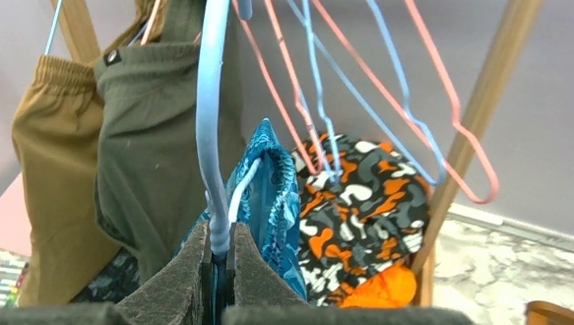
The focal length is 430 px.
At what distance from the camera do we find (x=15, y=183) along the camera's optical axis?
2.808 feet

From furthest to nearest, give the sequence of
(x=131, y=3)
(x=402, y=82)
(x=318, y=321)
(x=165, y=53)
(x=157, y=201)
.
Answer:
1. (x=131, y=3)
2. (x=402, y=82)
3. (x=157, y=201)
4. (x=165, y=53)
5. (x=318, y=321)

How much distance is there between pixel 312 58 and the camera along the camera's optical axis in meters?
0.71

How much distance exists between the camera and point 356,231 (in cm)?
61.7

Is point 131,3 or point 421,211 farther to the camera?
point 131,3

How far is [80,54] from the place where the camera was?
22.18 inches

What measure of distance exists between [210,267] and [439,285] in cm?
69.8

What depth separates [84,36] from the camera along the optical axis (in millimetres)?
562

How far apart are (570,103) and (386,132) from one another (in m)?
0.26

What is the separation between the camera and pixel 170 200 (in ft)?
1.74

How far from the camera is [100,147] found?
0.38 meters

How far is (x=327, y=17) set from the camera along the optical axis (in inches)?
25.44

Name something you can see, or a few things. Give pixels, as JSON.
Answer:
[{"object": "hanger", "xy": [210, 85]}]

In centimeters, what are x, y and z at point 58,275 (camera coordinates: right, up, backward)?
(-31.5, -15.6, -55.5)

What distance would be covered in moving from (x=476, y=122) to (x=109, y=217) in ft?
1.33

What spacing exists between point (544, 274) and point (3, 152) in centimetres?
105.2

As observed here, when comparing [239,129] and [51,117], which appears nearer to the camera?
[51,117]

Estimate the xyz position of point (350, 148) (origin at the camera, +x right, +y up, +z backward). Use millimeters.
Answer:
(106, 24, -738)
